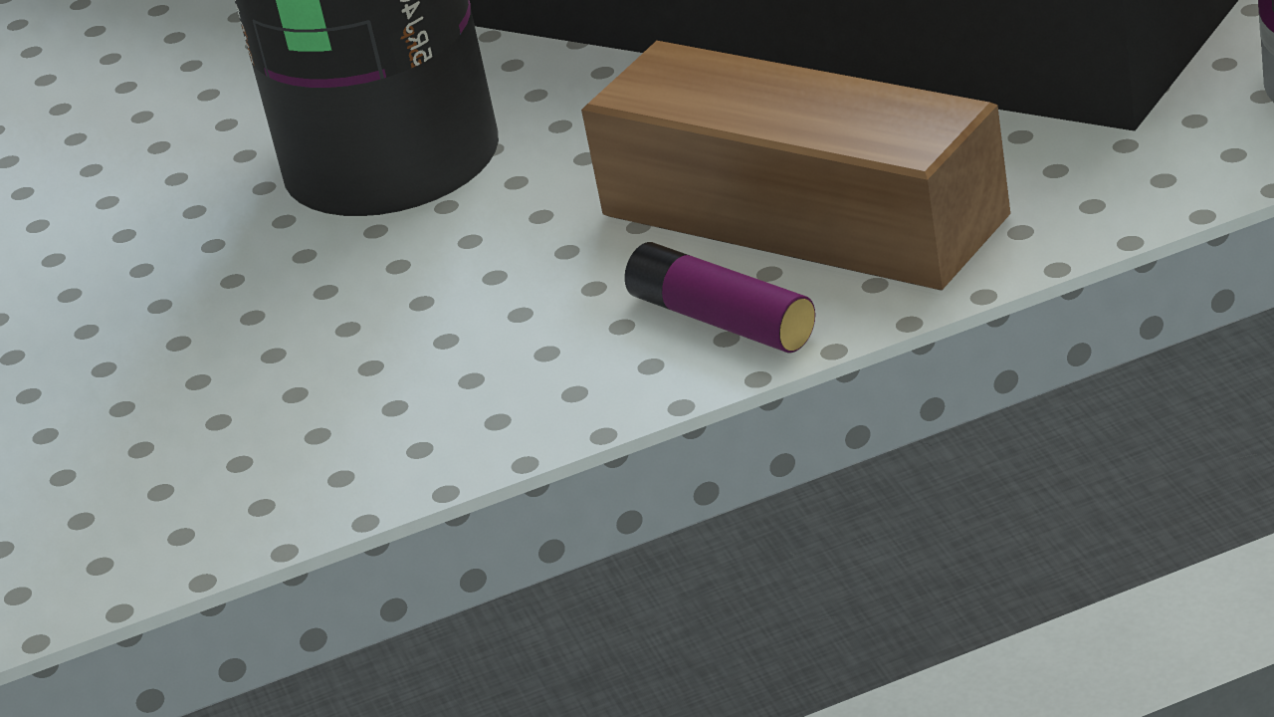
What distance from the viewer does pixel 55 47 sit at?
98.0cm

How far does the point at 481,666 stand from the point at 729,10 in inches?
43.16

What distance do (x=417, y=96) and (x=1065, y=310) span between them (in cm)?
18.0

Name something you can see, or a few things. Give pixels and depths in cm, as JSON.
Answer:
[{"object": "battery", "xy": [720, 297], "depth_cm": 79.2}]

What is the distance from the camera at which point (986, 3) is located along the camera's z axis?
0.845 m

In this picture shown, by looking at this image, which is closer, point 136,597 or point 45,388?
point 136,597

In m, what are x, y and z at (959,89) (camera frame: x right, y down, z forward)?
(0.085, -0.071, 0.866)

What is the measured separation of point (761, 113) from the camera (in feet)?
2.672

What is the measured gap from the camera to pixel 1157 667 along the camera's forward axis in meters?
0.370

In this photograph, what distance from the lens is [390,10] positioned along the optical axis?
2.756 ft

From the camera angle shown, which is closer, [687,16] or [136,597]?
[136,597]

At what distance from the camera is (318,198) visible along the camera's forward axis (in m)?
0.875

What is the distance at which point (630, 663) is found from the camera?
6.321 feet

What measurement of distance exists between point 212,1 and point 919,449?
3.660 feet

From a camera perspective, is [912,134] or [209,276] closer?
[912,134]

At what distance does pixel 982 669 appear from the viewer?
14.75 inches

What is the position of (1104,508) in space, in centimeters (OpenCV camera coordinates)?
(28.0, 9.0, 197.1)

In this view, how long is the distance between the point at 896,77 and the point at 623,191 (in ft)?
0.283
